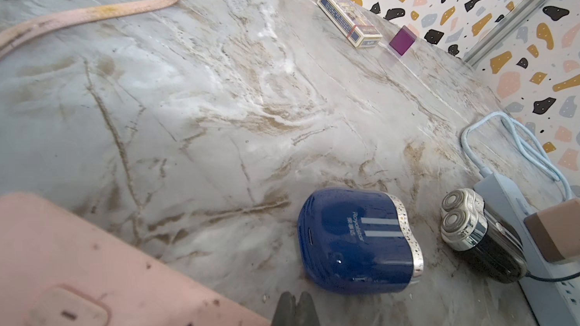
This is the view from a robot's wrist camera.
Question: Move the end effector until it points at the pink power strip at (48, 278) — how far in each direction, sideways and vertical?
Answer: Left by 6.7 cm / up by 2.9 cm.

Question: Is the tan charger at (566, 230) within a radius of 40 cm around the gripper fingertips?
Answer: Yes.

Question: Is the closest approach of the TCP's axis to the blue shaver at (355, 241) within 1 cm?
Answer: No.

Question: How far are the fingers' ends from the pale blue power strip at (575, 302)?
Answer: 27.0 cm.

Question: I need to know whether the black shaver at (482, 238) is less than 29 cm from the hand's fingertips.
Answer: Yes.

Question: What's the approach distance from the fingertips to the blue shaver at (355, 241)?
Answer: 3.7 cm.

